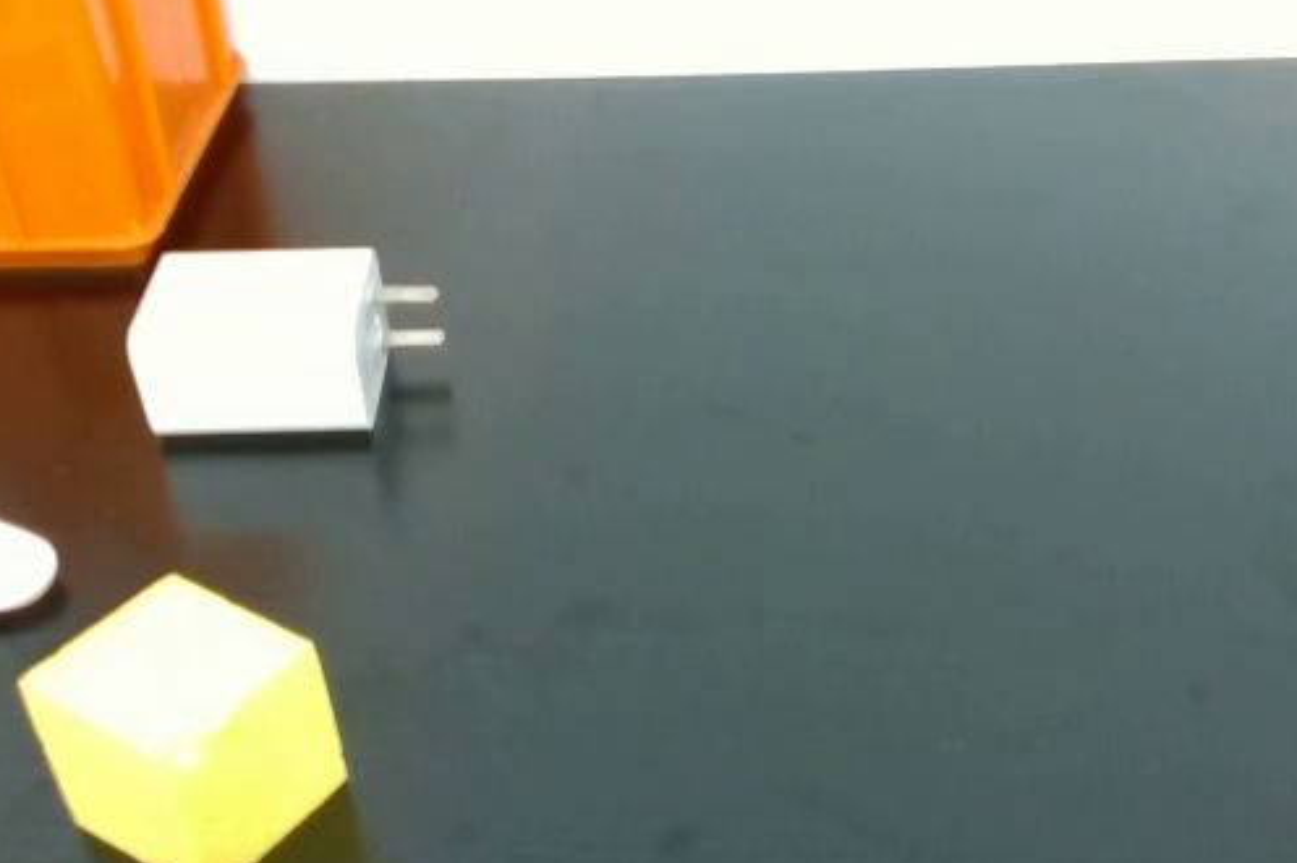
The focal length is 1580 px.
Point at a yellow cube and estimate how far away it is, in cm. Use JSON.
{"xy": [184, 723], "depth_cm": 27.0}
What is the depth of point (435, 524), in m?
0.37
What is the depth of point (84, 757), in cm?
27.8
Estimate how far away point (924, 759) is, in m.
0.31
